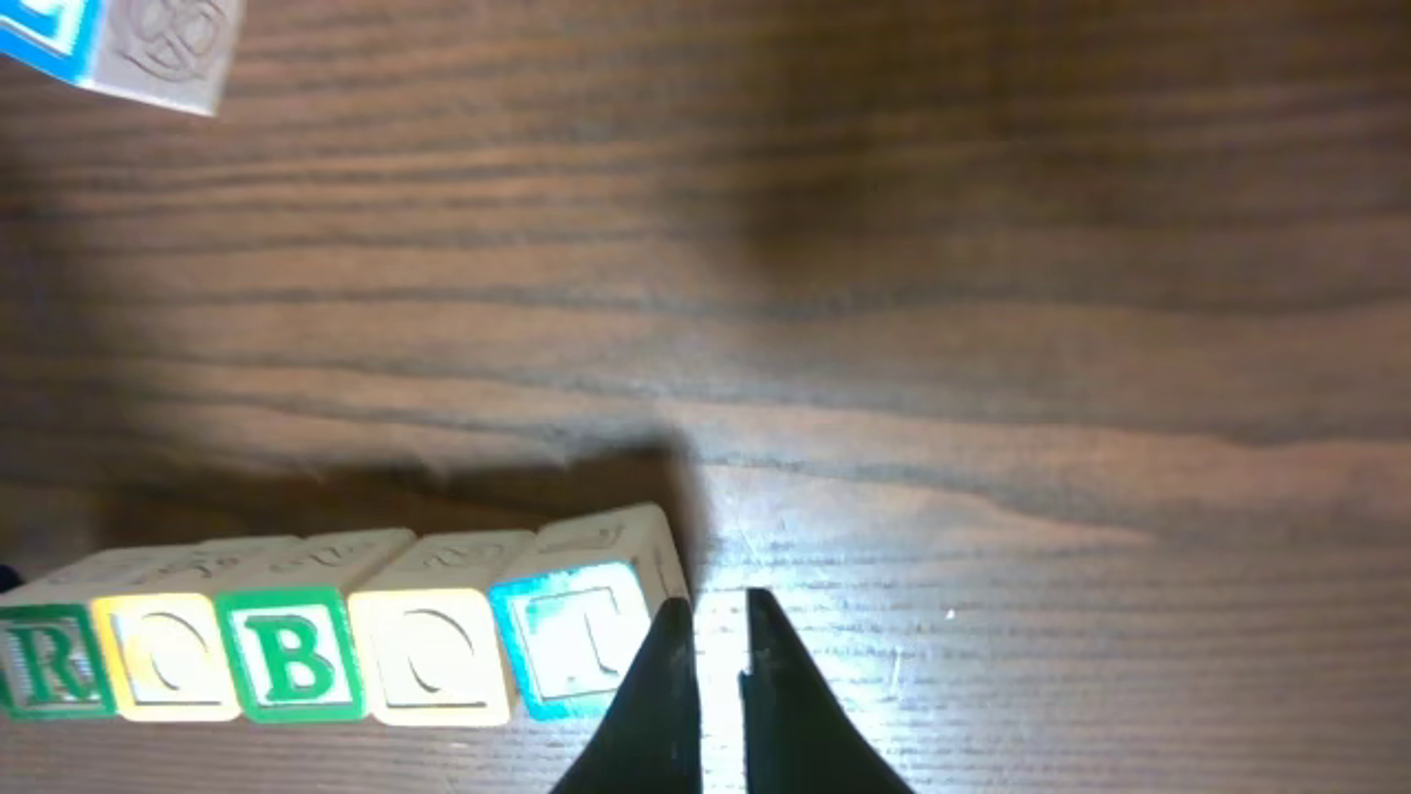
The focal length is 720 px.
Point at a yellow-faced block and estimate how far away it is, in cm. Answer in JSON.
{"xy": [437, 680], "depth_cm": 14.1}
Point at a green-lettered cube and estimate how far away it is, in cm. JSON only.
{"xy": [56, 687], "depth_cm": 15.7}
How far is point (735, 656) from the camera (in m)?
0.164
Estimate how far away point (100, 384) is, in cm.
17.5
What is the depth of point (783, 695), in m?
0.066
